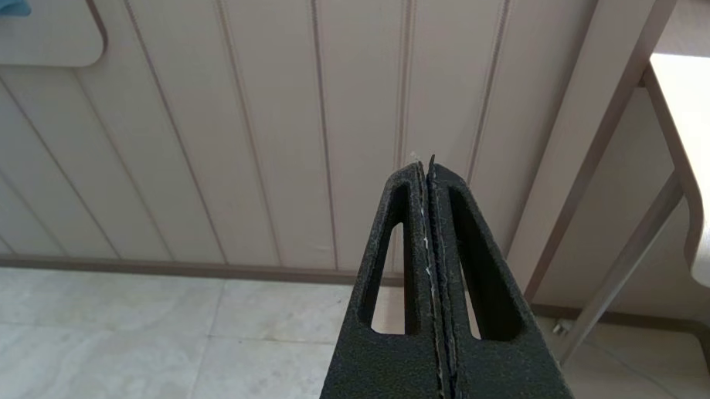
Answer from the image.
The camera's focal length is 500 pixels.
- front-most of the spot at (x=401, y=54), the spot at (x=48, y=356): the spot at (x=401, y=54)
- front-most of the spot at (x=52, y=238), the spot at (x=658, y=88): the spot at (x=658, y=88)
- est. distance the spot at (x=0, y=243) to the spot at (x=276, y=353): 660mm
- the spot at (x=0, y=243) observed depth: 1140mm
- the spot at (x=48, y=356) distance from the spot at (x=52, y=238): 241mm
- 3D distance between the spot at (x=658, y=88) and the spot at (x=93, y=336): 1104mm
